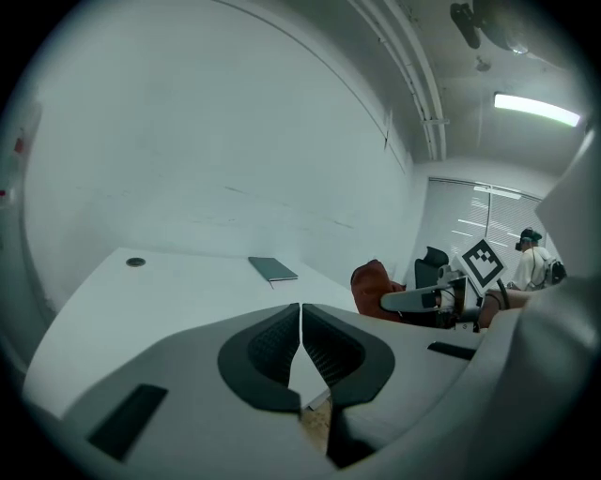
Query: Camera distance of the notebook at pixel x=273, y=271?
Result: Roughly 61.2 centimeters
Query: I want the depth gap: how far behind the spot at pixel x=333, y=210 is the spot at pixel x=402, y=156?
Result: Roughly 76.8 centimeters
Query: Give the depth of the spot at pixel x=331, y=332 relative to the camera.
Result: Roughly 6.7 centimeters
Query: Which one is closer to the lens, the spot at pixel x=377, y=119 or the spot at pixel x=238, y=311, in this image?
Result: The spot at pixel x=238, y=311
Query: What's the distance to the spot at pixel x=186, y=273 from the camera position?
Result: Roughly 39.8 centimeters
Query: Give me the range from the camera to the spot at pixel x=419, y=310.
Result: Roughly 14.8 centimeters
